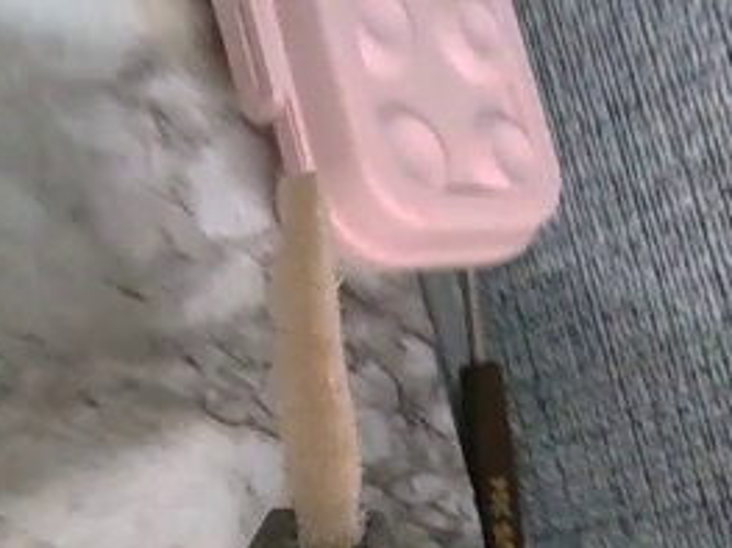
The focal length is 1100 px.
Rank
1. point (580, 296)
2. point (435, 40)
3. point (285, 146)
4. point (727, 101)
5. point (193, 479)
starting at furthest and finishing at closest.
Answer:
point (580, 296) → point (727, 101) → point (435, 40) → point (285, 146) → point (193, 479)

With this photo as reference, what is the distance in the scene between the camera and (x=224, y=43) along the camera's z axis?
409 mm

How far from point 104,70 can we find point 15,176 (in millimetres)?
55

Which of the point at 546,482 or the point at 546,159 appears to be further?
the point at 546,482

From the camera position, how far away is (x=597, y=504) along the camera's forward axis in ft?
1.56

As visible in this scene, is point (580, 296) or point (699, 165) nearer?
point (699, 165)

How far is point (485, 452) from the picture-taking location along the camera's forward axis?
0.43 meters

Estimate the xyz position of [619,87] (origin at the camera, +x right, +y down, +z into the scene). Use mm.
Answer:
(106, -77, 471)

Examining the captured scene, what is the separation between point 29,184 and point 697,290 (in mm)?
263

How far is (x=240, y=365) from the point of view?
365 millimetres

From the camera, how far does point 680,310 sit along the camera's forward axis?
1.479 feet

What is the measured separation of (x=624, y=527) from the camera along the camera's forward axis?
1.532 feet

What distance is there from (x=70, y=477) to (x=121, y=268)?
0.231 feet

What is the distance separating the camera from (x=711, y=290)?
0.44 m

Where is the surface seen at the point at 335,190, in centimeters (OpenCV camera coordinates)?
(-1.0, -2.6, 35.3)

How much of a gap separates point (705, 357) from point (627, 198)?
75 millimetres

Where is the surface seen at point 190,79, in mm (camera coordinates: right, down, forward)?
(-62, -68, 393)

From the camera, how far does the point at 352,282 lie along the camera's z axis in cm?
41.3

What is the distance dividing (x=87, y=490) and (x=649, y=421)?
24.9 cm

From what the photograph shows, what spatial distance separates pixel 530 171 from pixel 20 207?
17.6 centimetres

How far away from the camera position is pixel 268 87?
362mm

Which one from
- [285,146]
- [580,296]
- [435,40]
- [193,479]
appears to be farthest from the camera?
[580,296]
